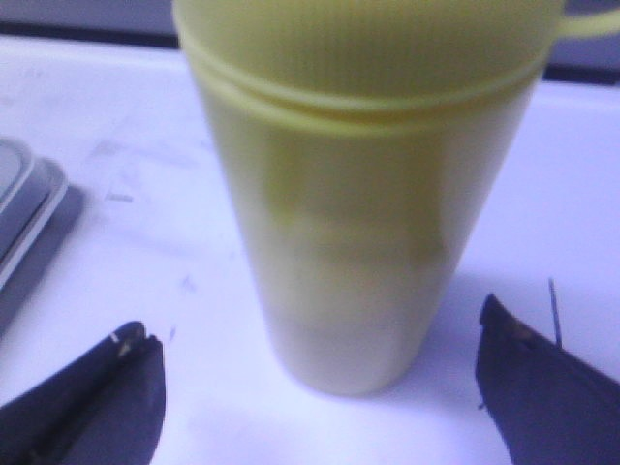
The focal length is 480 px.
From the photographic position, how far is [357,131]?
76 mm

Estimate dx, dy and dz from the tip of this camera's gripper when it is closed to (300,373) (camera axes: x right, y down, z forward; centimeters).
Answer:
(-0.5, 2.6, 6.6)

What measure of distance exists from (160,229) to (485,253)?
0.517ft

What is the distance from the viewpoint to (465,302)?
21.0cm

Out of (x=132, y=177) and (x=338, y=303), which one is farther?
(x=132, y=177)

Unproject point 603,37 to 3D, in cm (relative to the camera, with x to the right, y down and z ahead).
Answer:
(17.1, -10.6, 27.7)

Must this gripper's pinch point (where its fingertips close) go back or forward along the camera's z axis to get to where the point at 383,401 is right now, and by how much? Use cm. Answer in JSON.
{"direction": "forward", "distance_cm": 6.8}

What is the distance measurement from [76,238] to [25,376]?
0.07 meters

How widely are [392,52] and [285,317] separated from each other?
9.5 centimetres

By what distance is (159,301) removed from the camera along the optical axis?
0.695 feet

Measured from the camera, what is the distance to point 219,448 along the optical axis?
0.574 ft

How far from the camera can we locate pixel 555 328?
202 millimetres

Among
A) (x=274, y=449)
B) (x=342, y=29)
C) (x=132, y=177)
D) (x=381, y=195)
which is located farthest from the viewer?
(x=132, y=177)

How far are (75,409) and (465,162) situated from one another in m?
0.08

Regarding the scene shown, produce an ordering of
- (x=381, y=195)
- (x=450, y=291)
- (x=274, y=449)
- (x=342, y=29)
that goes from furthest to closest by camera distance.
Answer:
(x=450, y=291) → (x=274, y=449) → (x=381, y=195) → (x=342, y=29)

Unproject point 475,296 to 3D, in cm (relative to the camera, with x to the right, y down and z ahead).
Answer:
(7.4, 3.3, 21.1)

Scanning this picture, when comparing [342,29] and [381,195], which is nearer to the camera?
[342,29]

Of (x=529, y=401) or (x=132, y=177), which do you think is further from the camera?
(x=132, y=177)

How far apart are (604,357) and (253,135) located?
0.603 feet

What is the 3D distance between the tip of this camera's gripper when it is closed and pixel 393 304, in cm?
2.6

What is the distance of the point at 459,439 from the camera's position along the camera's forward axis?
0.576 ft

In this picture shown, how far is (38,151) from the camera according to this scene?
0.893 feet

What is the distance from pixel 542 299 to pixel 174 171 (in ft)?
0.63

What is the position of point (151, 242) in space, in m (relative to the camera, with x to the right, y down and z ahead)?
(-0.075, 0.010, 0.232)

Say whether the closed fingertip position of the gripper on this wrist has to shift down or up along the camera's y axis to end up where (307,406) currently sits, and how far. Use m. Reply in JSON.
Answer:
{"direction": "down", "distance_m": 0.039}

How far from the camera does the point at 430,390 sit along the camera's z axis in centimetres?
18.6

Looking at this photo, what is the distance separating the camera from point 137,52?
33.4 centimetres
